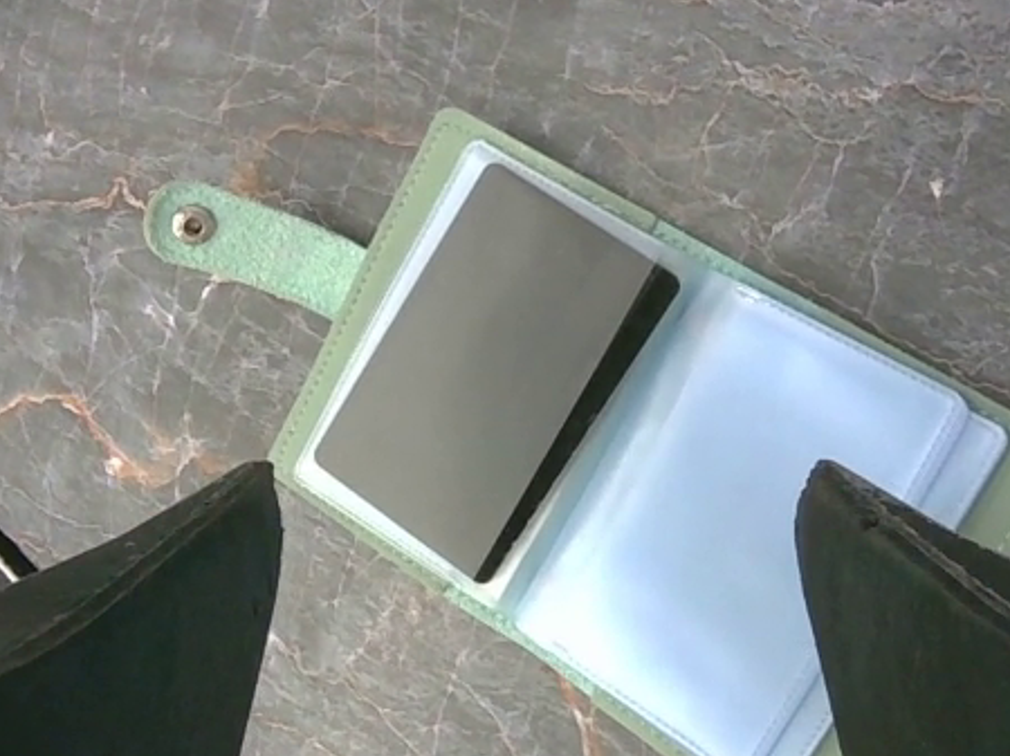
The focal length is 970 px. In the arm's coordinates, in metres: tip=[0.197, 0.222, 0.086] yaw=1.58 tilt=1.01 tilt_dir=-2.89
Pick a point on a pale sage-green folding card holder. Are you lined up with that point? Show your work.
Pale sage-green folding card holder: pixel (723, 526)
Where the gripper would land if lowered vertically: (654, 468)
Gap right in the picture ≈ 0.015 m
Gap up in the picture ≈ -0.012 m
Picture right, in the arm's axes = (cos(yaw), sin(yaw)) = (cos(1.58), sin(1.58)) = (-0.009, 1.000)
Picture up, in the arm's axes = (-sin(yaw), cos(yaw)) = (-1.000, -0.009)
Move = gap right × picture right + gap up × picture up = 0.015 × (-0.009, 1.000) + (-0.012) × (-1.000, -0.009) = (0.012, 0.015) m
New position = tip + move = (0.197, 0.222) + (0.012, 0.015) = (0.209, 0.237) m
Length of the move = √(0.012² + 0.015²) = 0.019 m
Lined up (within 0.02 m)? 0.019 < 0.02, so yes
